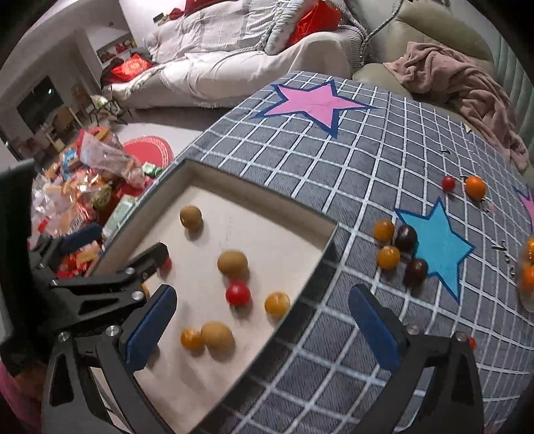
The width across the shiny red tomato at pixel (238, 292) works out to 0.021 meters.
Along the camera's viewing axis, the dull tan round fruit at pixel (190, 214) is 0.215 meters out.
